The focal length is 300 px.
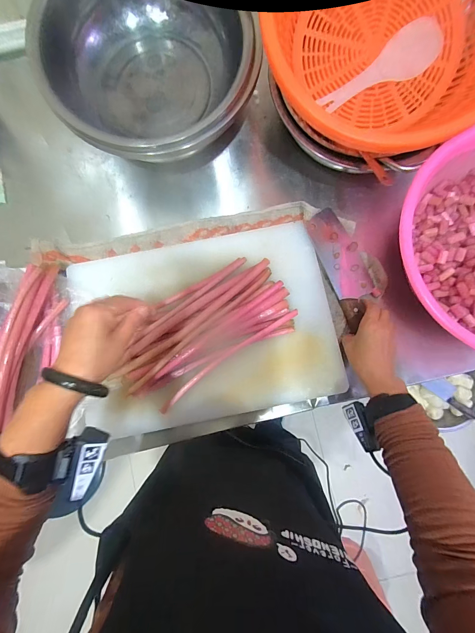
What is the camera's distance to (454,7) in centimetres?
46.2

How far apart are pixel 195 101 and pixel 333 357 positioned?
1.740 feet

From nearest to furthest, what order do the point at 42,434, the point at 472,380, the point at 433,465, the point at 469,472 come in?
the point at 42,434
the point at 433,465
the point at 472,380
the point at 469,472

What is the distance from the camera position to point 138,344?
0.492 m

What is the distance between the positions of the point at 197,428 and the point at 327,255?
15.24 inches

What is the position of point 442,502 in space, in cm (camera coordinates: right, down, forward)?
(21.1, 19.1, 30.4)

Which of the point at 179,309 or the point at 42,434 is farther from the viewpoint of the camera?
the point at 179,309

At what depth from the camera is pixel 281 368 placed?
51.0cm

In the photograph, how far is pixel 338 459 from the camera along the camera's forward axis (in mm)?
1289

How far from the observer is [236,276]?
0.516 metres

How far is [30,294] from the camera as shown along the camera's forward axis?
49.4 cm

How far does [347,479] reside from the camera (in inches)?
49.89

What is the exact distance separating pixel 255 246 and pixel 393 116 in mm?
313

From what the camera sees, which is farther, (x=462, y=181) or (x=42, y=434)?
(x=462, y=181)

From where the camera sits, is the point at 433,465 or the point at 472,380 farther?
the point at 472,380

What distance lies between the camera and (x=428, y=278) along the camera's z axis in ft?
1.551

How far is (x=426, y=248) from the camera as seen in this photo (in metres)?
0.479

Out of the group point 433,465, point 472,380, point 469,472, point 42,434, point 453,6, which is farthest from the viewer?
point 469,472

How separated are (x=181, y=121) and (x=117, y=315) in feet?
1.381

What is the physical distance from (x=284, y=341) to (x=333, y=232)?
22.4 centimetres

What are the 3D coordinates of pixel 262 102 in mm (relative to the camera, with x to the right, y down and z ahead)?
(49, -431, 595)

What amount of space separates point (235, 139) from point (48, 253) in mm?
422

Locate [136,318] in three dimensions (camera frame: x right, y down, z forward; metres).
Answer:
(-0.118, 0.002, 0.346)
